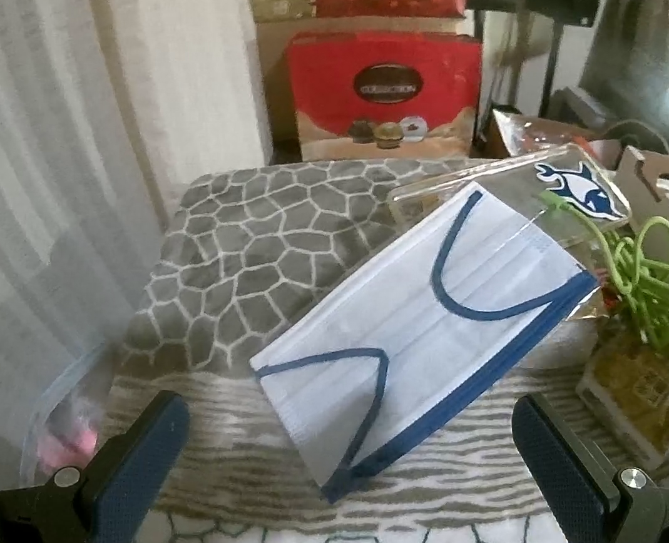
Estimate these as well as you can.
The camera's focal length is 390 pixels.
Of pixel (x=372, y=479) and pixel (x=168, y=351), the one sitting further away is pixel (x=168, y=351).
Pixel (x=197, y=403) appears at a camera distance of 0.212 meters.
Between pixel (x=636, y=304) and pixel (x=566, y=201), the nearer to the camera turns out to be pixel (x=636, y=304).
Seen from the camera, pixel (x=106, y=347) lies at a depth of 0.451 meters.
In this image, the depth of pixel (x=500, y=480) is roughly 0.164 meters.
